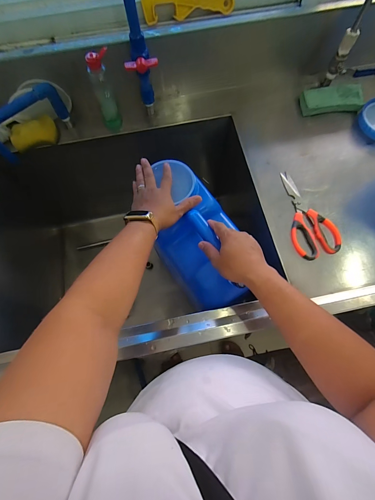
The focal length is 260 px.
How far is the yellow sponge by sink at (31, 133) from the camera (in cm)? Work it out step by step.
Endpoints: (9, 138), (57, 128)
True size ≈ 11.6 cm
Size in pixels = √((57 - 9)² + (138 - 128)²) = 49 px
Distance = focal length · true size / size in pixels = 260 · 11.6 / 49 = 61.6 cm
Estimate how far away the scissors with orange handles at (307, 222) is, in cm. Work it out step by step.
Endpoints: (279, 176), (342, 243)
True size ≈ 19.4 cm
Size in pixels = √((342 - 279)² + (243 - 176)²) = 92 px
Distance = focal length · true size / size in pixels = 260 · 19.4 / 92 = 54.8 cm
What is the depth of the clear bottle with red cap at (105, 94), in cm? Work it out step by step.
Endpoints: (94, 51), (113, 132)
True size ≈ 18.7 cm
Size in pixels = √((113 - 94)² + (132 - 51)²) = 83 px
Distance = focal length · true size / size in pixels = 260 · 18.7 / 83 = 58.6 cm
